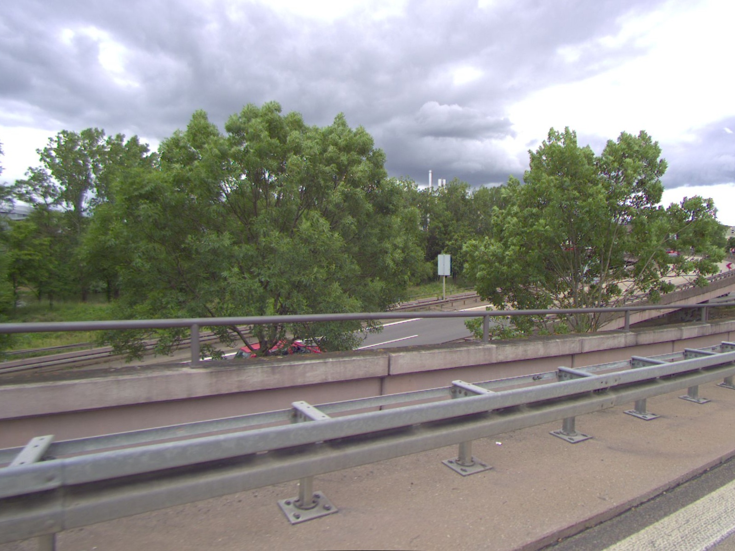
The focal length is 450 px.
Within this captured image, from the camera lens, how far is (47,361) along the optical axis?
63.3ft

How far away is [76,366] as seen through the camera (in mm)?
20016

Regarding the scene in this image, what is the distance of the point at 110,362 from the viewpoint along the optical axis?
67.4ft

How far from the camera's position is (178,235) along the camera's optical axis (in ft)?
33.7

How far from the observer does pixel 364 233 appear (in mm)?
11119

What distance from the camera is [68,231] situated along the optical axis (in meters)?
64.0

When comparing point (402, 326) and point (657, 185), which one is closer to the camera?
point (657, 185)

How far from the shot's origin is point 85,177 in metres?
58.1

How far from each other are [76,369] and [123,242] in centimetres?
1366

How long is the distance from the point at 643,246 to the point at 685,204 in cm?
156

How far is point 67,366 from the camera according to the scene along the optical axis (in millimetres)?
20038

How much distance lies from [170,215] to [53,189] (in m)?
65.7

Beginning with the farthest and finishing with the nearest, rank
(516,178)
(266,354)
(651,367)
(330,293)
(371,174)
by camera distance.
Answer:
(516,178), (266,354), (371,174), (330,293), (651,367)

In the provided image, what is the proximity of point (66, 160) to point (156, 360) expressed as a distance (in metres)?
48.9

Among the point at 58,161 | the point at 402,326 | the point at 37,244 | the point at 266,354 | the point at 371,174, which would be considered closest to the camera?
the point at 371,174

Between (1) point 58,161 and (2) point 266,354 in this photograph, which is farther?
(1) point 58,161

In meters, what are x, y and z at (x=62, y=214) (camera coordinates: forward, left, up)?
(64.12, 42.94, 8.21)

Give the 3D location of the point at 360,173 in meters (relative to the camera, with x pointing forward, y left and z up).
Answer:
(9.47, 0.13, 2.04)

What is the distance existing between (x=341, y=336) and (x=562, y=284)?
402 inches

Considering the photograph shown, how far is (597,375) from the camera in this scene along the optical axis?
6.23 meters

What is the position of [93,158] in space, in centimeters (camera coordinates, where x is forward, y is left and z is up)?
(5787, 3472, 1434)

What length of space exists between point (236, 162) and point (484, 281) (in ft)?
28.1

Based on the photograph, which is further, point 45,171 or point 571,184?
point 45,171
